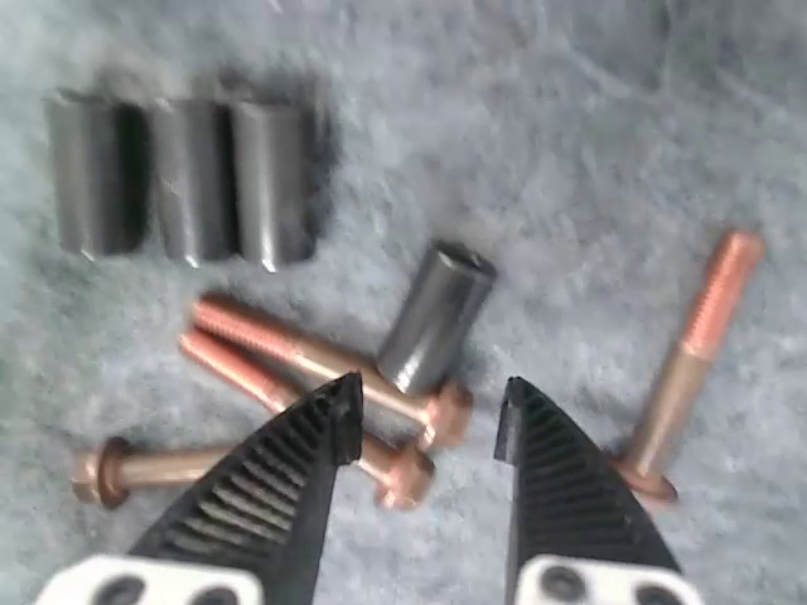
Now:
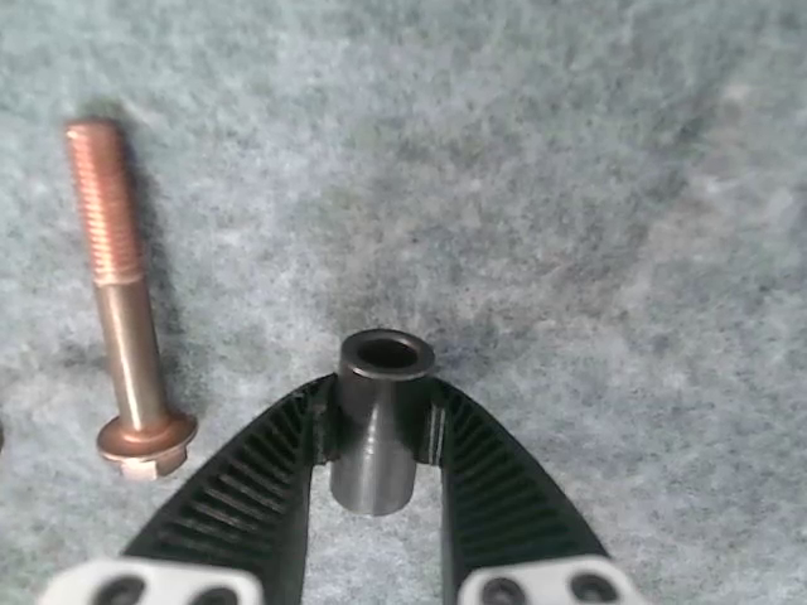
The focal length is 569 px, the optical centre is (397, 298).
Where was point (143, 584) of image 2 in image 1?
on the gripper
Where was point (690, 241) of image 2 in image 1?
out of view
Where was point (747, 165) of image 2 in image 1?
out of view
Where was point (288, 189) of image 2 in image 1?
out of view
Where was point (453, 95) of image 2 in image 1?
out of view
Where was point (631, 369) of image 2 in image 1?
out of view
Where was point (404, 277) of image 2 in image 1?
out of view
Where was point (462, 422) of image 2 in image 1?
on the gripper
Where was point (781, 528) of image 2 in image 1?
out of view
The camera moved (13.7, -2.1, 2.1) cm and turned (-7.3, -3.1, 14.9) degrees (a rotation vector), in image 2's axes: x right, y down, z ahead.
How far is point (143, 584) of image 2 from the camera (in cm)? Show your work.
In image 1: it moves with the camera, so can't triangulate
Depth by eye ≈ 7.0 cm
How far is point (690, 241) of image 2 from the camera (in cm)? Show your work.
In image 1: out of view, so can't triangulate
Depth by eye ≈ 11.5 cm
